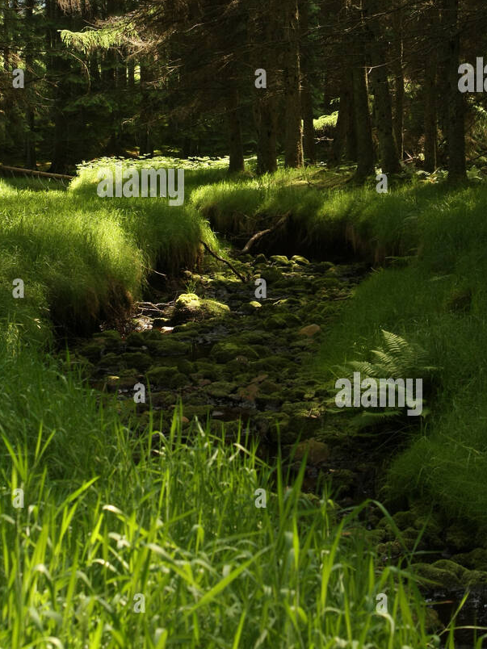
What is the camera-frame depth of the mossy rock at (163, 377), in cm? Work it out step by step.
Edge pixels: (147, 378), (184, 377)
True size across the line of sight ~ 34.4 cm
Size in pixels = sqrt((184 - 147)**2 + (378 - 377)**2) = 37 px
Focal length ~ 790 px
Distance from the camera = focal length * true size / size in pixels = 790 * 34.4 / 37 = 734.5 cm
